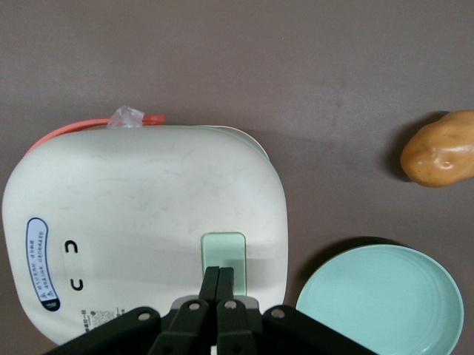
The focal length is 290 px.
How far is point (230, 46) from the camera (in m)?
0.320
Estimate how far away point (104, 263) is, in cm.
17.1
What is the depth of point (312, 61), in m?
0.316
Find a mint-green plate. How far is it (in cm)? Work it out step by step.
Location: (382, 295)
Edges: (325, 262), (459, 336)
Apparent size = √((459 − 325)² + (336 − 262)²) = 153 px
Physical size ≈ 18.3 cm
Depth = focal length × physical size / apparent size = 290 × 18.3 / 153 = 34.7 cm
